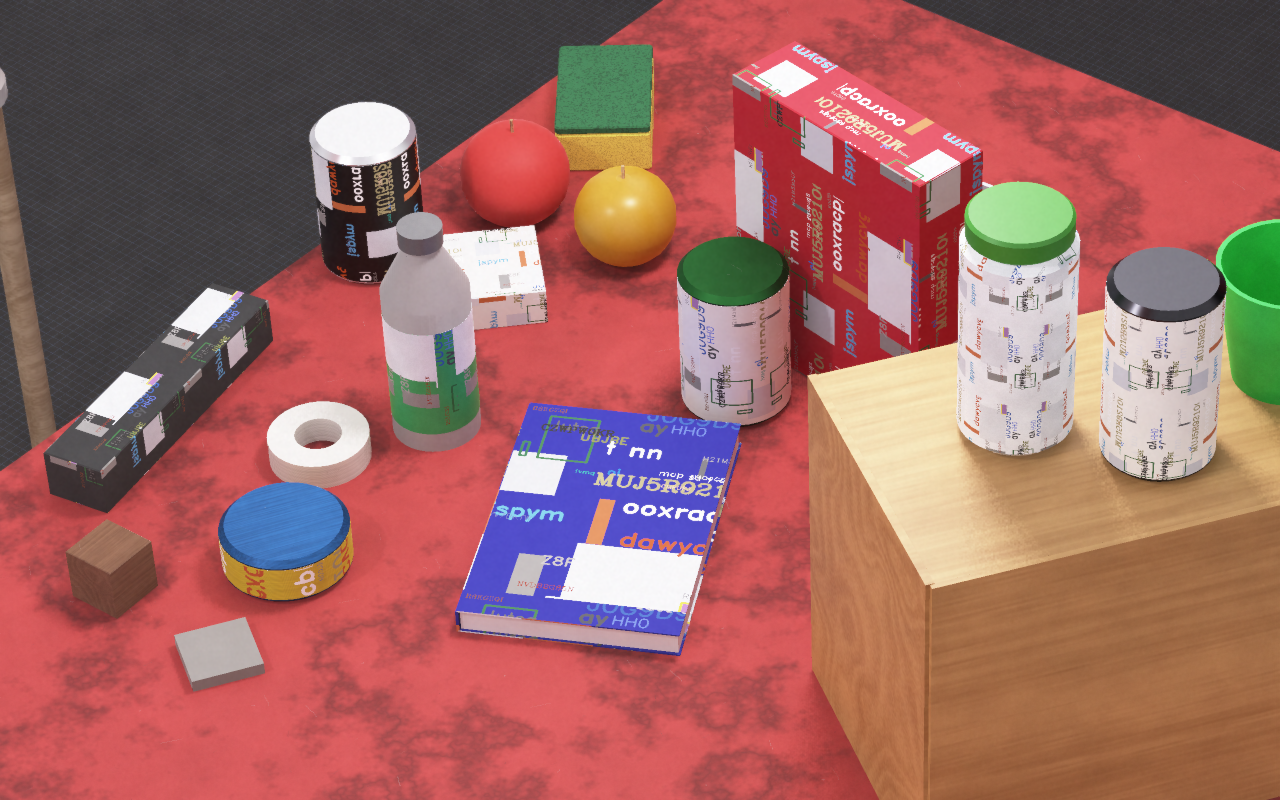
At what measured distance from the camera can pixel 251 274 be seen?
14.424ft

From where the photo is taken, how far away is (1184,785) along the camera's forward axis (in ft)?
7.70

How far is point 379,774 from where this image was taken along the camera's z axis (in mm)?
2421

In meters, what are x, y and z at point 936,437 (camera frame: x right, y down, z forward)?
(0.170, 0.022, 2.285)

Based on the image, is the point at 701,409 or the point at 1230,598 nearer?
the point at 1230,598

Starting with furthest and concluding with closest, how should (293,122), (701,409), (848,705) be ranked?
(293,122) → (701,409) → (848,705)

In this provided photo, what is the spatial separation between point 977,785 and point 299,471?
22.19 inches

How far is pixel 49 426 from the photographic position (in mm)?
4148

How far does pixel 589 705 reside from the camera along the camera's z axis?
246.1cm

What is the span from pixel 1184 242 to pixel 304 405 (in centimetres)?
63.4

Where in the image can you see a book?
(601, 529)

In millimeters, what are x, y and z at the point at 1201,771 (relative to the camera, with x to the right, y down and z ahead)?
(330, 218, 2343)

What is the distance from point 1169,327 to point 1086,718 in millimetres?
251

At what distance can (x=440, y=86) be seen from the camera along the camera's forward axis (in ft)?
15.31

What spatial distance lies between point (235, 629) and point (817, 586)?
377mm

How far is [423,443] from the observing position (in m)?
2.65

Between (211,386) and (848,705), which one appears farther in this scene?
(211,386)

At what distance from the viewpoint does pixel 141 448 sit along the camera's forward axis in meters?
2.64
